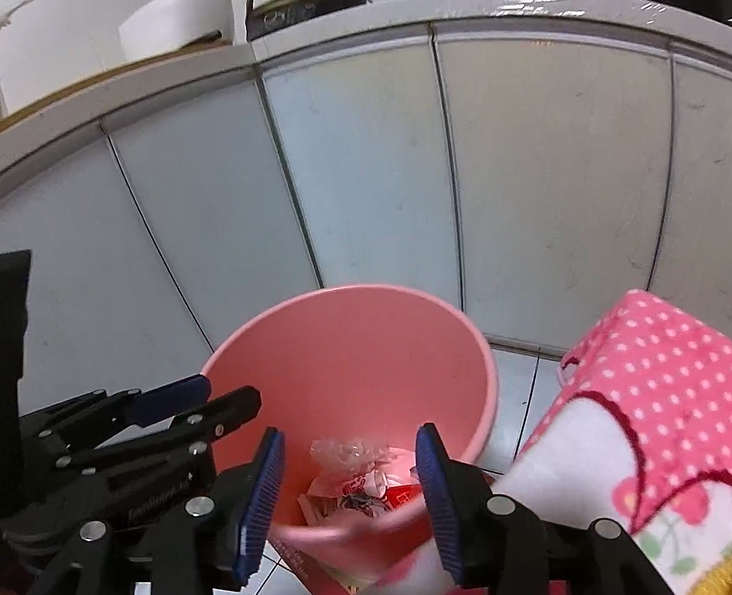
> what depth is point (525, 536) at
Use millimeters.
61
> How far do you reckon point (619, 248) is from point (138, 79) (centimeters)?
86.6
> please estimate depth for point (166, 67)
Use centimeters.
48.1
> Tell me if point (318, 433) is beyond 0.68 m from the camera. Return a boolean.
False
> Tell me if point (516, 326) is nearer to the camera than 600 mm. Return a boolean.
False
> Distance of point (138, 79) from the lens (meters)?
0.442
